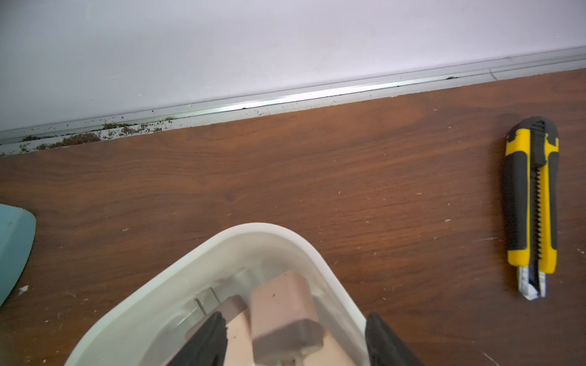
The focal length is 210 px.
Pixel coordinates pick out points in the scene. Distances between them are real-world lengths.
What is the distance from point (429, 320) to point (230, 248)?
16.5 centimetres

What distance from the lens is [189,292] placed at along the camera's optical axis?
0.488ft

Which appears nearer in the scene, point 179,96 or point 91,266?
point 91,266

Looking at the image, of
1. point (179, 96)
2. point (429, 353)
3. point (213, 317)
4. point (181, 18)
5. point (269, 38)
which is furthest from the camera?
point (179, 96)

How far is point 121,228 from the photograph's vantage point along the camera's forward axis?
197 millimetres

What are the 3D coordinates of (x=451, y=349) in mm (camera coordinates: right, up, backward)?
(124, -121, -153)

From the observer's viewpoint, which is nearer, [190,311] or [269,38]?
[190,311]

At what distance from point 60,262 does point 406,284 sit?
31.2 centimetres

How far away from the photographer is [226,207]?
20.1cm

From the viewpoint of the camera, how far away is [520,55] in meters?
0.263

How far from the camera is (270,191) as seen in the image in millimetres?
206

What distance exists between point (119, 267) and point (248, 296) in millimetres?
122

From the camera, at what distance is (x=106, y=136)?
0.245 metres

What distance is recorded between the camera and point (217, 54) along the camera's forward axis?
21.4 cm

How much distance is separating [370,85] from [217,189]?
210mm

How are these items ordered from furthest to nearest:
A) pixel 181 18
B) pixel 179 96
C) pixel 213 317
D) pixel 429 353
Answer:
pixel 179 96
pixel 181 18
pixel 429 353
pixel 213 317

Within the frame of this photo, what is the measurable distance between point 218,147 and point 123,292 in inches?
5.94

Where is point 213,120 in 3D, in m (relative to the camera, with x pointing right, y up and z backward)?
(-0.092, 0.066, -0.246)

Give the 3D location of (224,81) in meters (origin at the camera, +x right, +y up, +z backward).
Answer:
(-0.076, 0.104, -0.240)

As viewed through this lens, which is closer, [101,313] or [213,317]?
[213,317]

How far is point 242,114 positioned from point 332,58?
0.115 m

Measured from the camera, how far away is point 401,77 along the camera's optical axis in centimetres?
26.2

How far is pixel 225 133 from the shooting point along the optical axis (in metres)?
0.235
